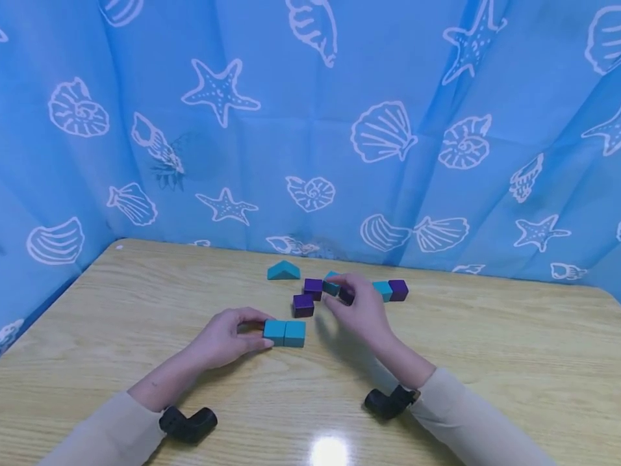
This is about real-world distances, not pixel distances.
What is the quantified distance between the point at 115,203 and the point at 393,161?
1.669 ft

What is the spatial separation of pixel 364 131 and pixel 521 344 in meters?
0.450

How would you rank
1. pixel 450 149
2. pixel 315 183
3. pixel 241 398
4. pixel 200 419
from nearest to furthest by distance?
pixel 200 419 → pixel 241 398 → pixel 450 149 → pixel 315 183

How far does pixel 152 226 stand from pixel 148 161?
0.163 metres

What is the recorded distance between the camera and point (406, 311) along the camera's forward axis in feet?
1.742

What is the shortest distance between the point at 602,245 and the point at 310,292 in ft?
1.748

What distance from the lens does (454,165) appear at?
45.4 centimetres

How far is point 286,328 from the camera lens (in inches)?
18.00

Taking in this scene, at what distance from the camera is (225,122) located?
1.409 feet

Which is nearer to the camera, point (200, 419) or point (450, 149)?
point (200, 419)

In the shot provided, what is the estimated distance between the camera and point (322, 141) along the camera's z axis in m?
0.454

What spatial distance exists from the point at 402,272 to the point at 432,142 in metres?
0.301

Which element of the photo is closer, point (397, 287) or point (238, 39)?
point (238, 39)

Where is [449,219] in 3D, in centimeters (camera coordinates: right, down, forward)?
(23.6, -2.6, 51.0)

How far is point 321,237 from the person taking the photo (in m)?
0.595

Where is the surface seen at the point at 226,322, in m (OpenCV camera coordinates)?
(-0.108, 0.130, 0.409)

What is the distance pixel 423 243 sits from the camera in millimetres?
556

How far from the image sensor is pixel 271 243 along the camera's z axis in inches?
24.15

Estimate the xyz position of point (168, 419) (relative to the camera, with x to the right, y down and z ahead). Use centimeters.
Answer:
(-15.1, 22.0, 33.8)

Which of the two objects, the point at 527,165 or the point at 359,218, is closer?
the point at 527,165

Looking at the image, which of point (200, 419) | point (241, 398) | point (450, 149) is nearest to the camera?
point (200, 419)

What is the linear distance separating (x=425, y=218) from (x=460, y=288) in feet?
0.575

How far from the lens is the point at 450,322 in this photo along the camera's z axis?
1.673 ft
